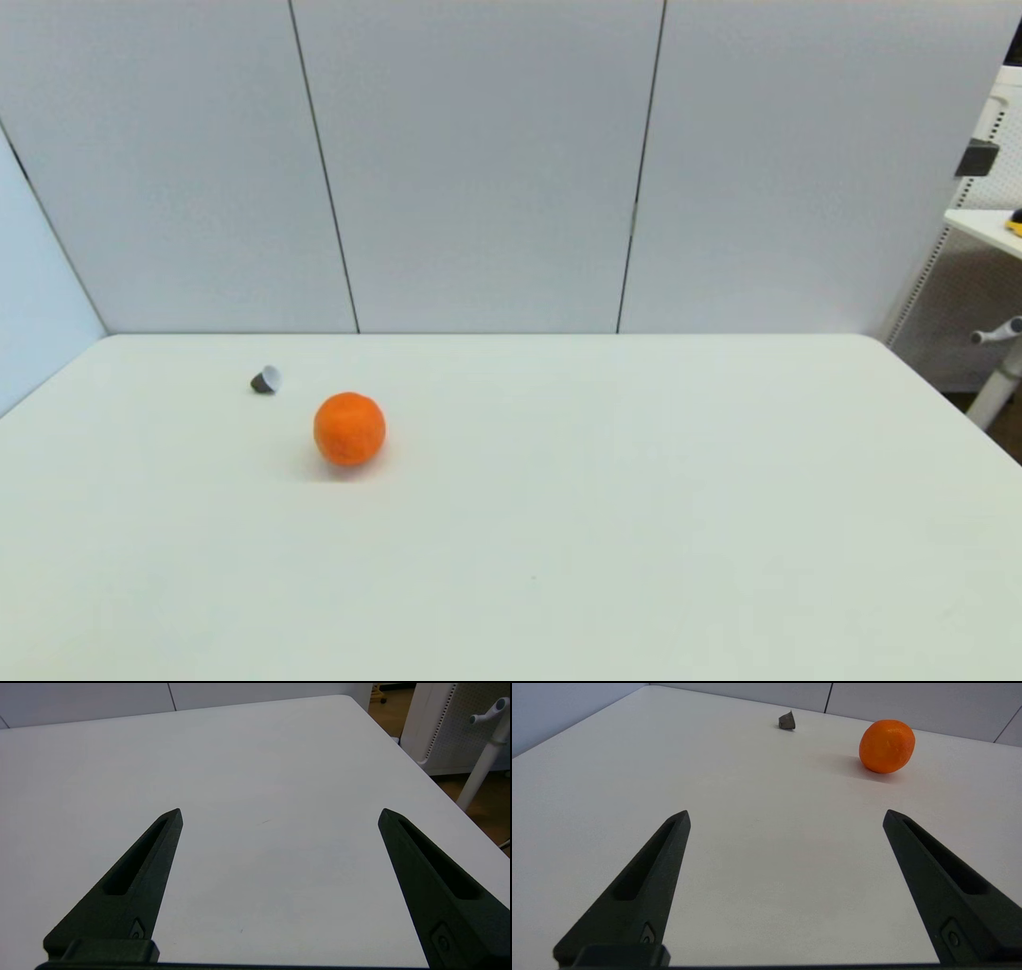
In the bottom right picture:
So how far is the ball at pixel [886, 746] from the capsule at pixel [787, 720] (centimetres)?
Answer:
Around 19.6cm
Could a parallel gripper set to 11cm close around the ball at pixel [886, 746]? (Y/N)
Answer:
Y
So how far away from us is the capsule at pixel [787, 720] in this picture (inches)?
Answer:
Around 18.6in
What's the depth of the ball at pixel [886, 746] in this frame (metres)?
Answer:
Around 0.353m
